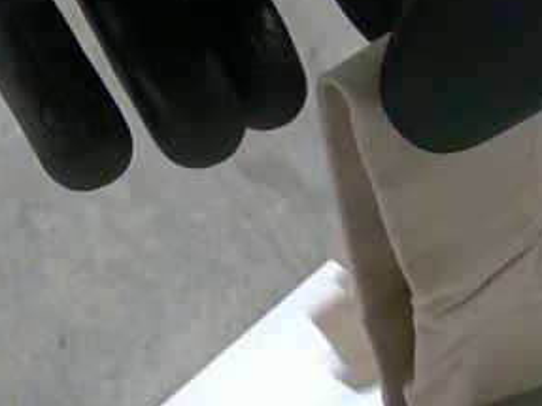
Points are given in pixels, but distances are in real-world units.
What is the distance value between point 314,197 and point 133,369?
23.0 centimetres

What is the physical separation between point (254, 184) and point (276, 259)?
75 mm

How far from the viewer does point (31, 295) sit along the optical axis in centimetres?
64.0

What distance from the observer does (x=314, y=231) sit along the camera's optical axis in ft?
2.348

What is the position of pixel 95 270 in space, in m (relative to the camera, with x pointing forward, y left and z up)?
(0.655, 0.154, -0.059)

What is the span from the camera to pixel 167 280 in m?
0.674

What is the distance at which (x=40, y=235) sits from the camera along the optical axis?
25.22 inches

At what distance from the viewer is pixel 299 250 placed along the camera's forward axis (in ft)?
2.333

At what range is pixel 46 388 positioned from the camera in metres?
0.645

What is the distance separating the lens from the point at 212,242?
0.686 m

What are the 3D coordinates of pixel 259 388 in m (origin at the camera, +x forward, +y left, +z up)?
(0.558, 0.008, -0.138)

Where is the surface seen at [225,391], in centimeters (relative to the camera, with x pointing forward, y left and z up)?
(60.2, 3.6, -15.1)

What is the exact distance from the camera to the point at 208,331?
0.686 metres

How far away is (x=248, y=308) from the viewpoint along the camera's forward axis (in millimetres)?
697
